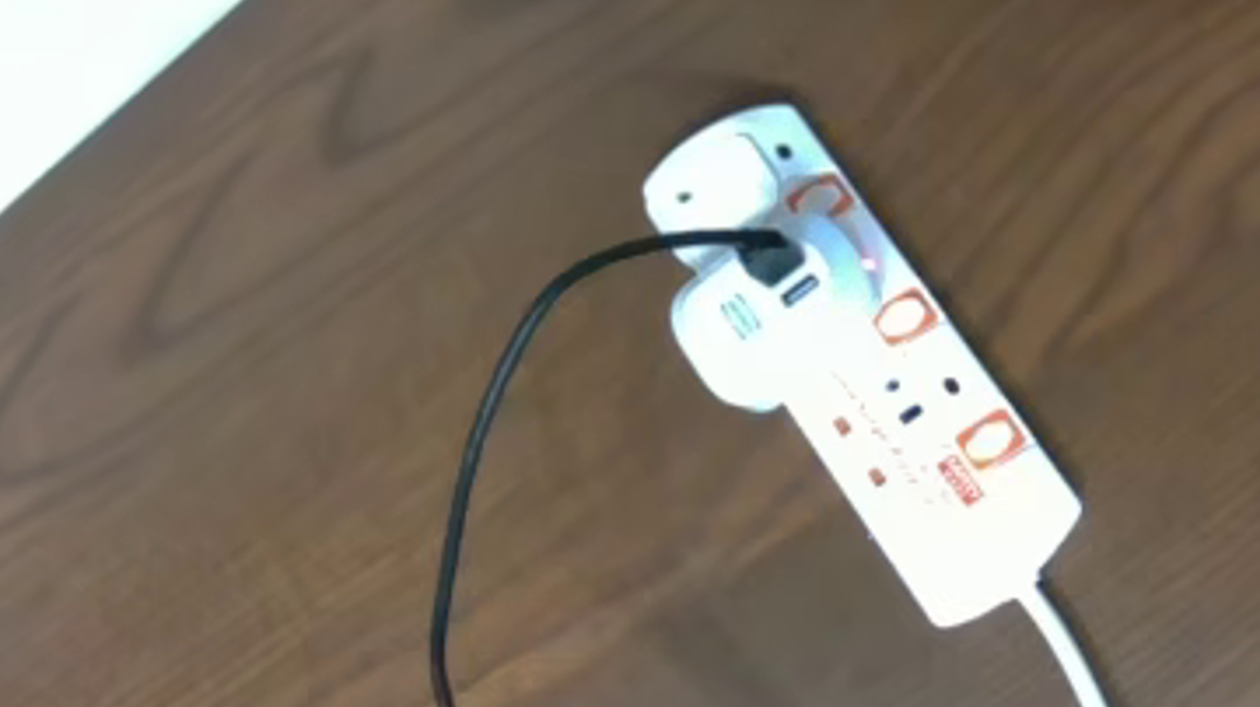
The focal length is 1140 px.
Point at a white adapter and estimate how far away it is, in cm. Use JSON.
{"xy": [820, 337], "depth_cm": 38.3}
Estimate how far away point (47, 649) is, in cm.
53.1
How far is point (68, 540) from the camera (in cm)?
53.1
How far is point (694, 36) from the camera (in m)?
0.461
